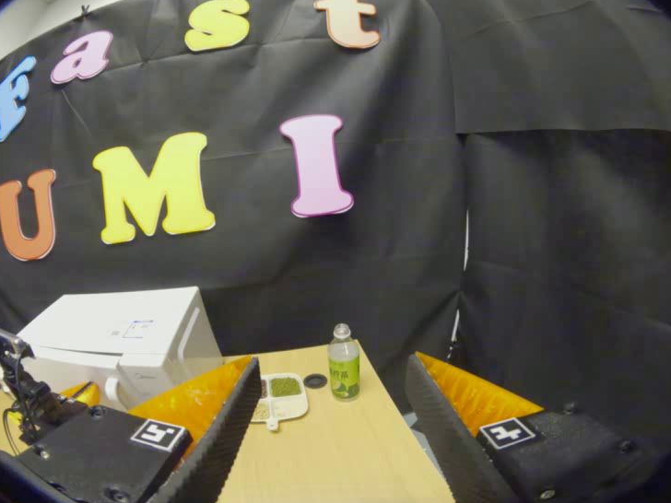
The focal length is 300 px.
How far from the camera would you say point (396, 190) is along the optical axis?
81.9 cm

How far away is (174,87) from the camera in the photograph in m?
0.614

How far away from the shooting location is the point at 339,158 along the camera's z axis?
754 mm

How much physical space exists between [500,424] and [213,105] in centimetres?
87.3

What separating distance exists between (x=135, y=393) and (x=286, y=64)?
94.0 cm

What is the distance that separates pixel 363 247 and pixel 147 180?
0.640 metres

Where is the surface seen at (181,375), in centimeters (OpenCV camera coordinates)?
(-24.3, 22.6, 38.6)

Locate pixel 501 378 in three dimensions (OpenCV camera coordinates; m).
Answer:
(0.514, 0.440, 0.726)

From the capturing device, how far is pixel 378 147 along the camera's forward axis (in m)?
0.787

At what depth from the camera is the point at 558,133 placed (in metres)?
0.489

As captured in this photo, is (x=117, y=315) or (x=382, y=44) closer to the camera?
(x=117, y=315)

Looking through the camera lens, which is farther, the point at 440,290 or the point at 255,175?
the point at 440,290

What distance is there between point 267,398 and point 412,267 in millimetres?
577

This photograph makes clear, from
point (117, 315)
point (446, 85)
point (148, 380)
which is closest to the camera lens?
point (148, 380)

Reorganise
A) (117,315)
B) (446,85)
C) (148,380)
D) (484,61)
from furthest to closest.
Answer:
(446,85) → (484,61) → (117,315) → (148,380)

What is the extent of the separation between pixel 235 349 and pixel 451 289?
0.711 meters

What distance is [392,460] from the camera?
0.366m

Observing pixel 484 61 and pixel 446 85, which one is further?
pixel 446 85

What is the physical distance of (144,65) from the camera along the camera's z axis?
0.557 meters

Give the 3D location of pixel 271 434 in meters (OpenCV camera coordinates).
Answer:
(-0.114, 0.384, 0.439)

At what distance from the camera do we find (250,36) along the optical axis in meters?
0.625

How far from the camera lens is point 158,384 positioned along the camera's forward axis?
0.342 metres

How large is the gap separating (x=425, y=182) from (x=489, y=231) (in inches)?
9.95
